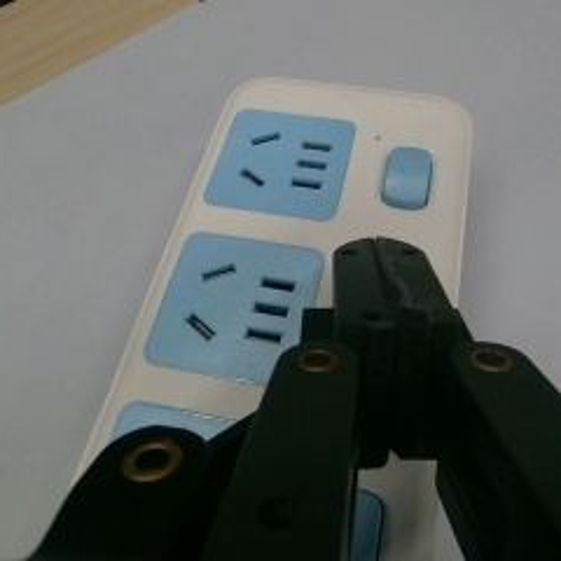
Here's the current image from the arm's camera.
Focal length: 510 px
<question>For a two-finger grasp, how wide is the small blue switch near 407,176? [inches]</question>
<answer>0.5</answer>
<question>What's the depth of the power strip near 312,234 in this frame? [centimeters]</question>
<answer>12.2</answer>
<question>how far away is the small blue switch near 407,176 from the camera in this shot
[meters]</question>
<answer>0.127</answer>
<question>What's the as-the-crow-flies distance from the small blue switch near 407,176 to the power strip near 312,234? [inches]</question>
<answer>1.1</answer>
